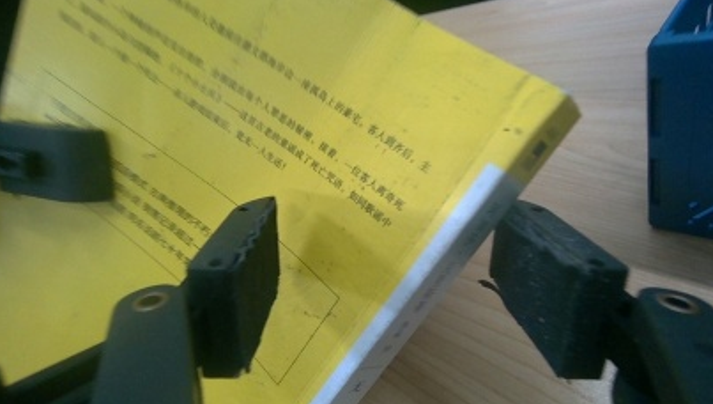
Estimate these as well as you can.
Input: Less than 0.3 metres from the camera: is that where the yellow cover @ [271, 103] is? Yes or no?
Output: yes
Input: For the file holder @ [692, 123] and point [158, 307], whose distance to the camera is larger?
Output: the file holder @ [692, 123]
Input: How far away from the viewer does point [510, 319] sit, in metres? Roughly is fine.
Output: 0.17 metres
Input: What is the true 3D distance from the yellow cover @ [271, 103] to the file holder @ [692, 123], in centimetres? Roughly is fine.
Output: 14 centimetres
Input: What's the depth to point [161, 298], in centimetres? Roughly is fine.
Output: 6 centimetres
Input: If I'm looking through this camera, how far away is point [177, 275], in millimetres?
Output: 127 millimetres
